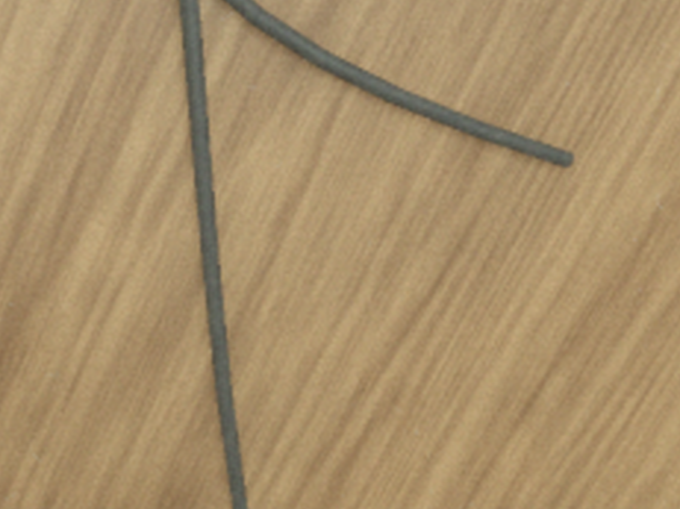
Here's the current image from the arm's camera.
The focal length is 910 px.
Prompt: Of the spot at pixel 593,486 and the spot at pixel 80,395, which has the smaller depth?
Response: the spot at pixel 80,395

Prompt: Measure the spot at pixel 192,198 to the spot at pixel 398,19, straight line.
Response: roughly 3.4 in

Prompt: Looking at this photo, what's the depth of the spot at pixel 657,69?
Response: roughly 13.1 in

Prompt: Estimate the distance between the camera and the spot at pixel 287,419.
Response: roughly 13.0 in

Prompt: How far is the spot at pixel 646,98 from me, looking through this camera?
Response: roughly 13.2 in

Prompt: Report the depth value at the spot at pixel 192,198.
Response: roughly 11.7 in

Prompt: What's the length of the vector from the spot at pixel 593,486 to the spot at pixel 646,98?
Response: roughly 6.6 in

